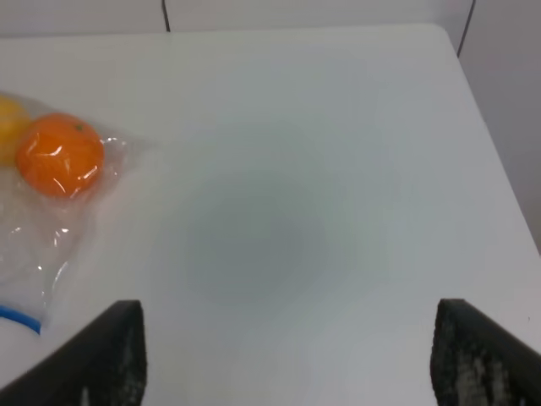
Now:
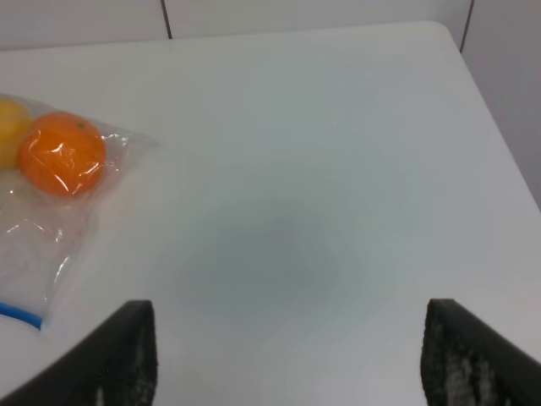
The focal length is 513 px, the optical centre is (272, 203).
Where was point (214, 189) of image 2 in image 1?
[210, 194]
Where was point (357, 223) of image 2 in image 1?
[349, 233]
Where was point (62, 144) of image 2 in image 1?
[60, 147]
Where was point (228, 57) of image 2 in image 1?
[226, 54]
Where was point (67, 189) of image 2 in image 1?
[65, 193]
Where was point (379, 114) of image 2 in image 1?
[374, 120]
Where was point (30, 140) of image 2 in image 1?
[28, 143]
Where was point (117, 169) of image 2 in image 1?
[115, 172]
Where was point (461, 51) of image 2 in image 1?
[458, 54]
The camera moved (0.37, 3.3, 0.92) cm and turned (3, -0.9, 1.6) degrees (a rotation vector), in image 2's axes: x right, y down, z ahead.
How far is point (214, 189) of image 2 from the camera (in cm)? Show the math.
Same point in image 1: (210, 194)
Lens distortion: small
With the camera's turn undone = (210, 194) rotated by (-3, 0.9, -1.6) degrees = (218, 222)
Disparity in y = 222 - 189 = 33 px
Pixels from centre = 222 - 203 = 19 px
Depth = (focal length * move down - pixels from centre * move ahead) / disparity = (513 * 3.3 - 19 * 0.92) / 33 = (1692.9 - 17.48) / 33 = 1675.42 / 33 = 50.8 cm
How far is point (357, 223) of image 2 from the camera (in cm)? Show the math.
Same point in image 1: (349, 233)
Lens distortion: small
With the camera's turn undone = (349, 233) rotated by (-3, 0.9, -1.6) degrees = (359, 258)
Disparity in y = 258 - 223 = 35 px
Pixels from centre = 258 - 203 = 55 px
Depth = (focal length * move down - pixels from centre * move ahead) / disparity = (513 * 3.3 - 55 * 0.92) / 35 = (1692.9 - 50.6) / 35 = 1642.3 / 35 = 46.9 cm
